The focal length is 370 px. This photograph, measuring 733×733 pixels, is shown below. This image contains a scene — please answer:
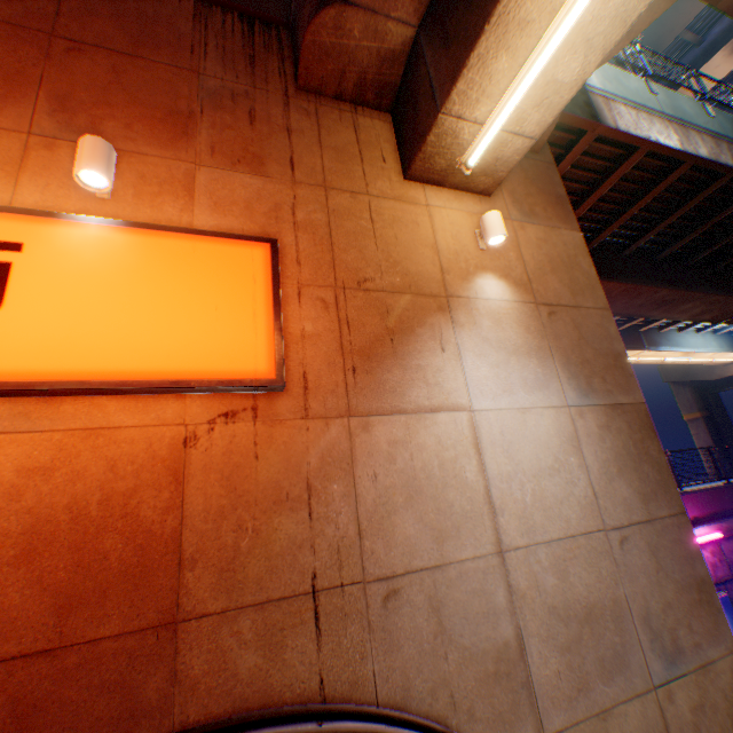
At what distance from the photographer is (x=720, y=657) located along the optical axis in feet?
13.8

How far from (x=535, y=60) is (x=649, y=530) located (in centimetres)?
560

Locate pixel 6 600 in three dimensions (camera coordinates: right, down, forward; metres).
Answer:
(-2.43, 1.58, 2.47)

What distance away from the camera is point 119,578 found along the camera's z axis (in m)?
2.71

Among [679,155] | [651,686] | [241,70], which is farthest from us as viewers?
[679,155]

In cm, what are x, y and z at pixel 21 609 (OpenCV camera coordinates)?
(-234, 165, 248)

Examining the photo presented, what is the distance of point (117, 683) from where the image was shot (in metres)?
2.51

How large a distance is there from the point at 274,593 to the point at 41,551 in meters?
1.70

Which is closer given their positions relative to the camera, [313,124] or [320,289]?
[320,289]

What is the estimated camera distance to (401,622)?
10.6ft

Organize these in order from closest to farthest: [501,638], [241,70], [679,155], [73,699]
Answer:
[73,699]
[501,638]
[241,70]
[679,155]

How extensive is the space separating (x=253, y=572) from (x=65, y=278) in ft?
9.62

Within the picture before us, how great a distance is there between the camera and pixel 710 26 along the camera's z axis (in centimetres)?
2072

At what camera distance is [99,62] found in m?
4.24

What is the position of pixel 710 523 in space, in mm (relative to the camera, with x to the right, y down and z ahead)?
(9904, 4532, 10547)

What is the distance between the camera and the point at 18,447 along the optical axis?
2779mm

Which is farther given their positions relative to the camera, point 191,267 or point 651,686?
point 651,686

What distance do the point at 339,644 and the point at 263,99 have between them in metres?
6.27

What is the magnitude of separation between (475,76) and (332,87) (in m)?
2.22

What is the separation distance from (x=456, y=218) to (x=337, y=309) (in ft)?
8.39

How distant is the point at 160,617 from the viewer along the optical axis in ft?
8.88

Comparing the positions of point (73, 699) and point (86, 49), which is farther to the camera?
point (86, 49)

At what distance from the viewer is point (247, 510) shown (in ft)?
10.3
